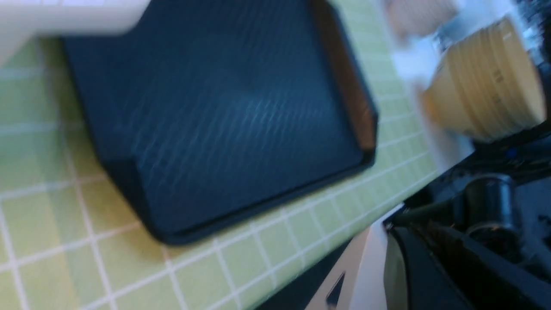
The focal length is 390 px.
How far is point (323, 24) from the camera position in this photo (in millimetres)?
589

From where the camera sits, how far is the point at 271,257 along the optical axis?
36.8cm

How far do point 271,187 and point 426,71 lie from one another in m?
0.693

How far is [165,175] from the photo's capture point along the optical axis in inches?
12.34

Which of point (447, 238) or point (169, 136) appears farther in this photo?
point (169, 136)

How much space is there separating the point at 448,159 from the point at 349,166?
1.337ft

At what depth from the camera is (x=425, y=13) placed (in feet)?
2.684

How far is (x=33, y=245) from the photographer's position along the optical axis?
23.2cm

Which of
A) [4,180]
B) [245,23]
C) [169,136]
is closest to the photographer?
[4,180]

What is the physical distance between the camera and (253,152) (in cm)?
39.7

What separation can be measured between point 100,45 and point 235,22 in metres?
0.180

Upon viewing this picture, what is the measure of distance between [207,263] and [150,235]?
0.057m

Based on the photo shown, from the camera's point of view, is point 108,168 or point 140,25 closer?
point 108,168

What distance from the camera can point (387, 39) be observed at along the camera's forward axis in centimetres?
81.8

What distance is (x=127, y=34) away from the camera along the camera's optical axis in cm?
33.6

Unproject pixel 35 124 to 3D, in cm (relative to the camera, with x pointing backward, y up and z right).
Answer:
(-25.7, 2.3, -15.9)

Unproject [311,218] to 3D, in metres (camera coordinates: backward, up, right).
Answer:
(-0.432, -0.065, 0.038)

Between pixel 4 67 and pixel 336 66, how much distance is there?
430 mm

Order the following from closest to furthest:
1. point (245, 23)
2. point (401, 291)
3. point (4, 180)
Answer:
point (401, 291), point (4, 180), point (245, 23)

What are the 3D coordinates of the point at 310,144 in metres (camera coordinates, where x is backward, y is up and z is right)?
(-0.476, 0.019, 0.041)

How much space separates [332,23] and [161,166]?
0.383 meters

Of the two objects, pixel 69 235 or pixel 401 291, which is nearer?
pixel 401 291

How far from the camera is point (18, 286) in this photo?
21.9 centimetres
